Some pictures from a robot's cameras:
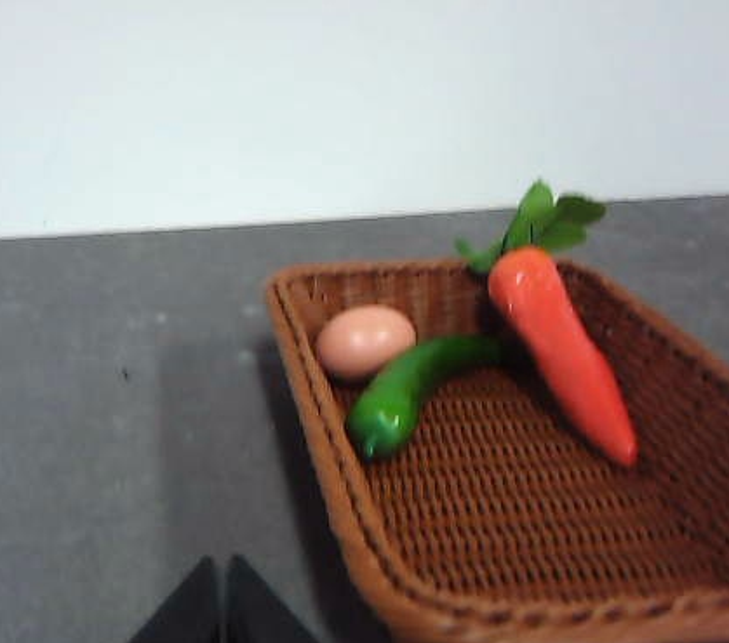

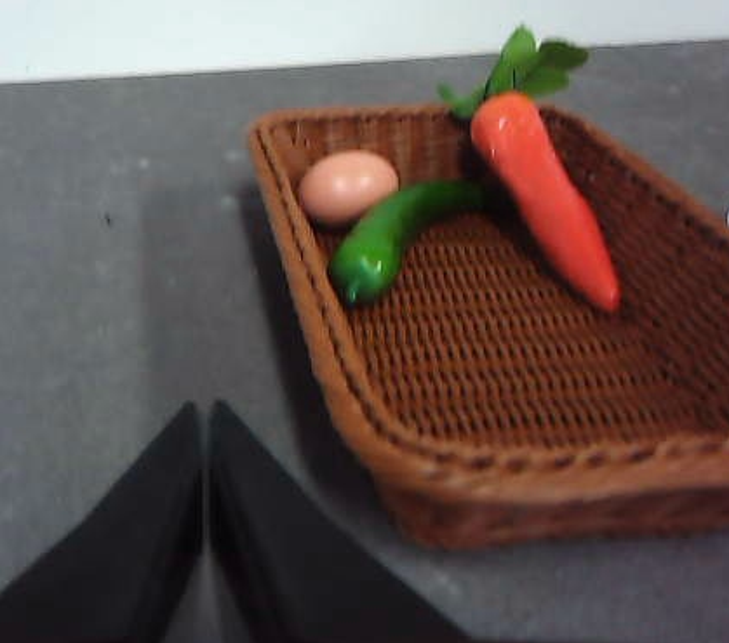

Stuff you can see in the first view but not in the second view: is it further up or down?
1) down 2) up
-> 2) up
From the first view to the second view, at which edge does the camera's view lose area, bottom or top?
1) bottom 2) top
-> 2) top
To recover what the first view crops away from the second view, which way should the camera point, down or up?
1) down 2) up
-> 1) down
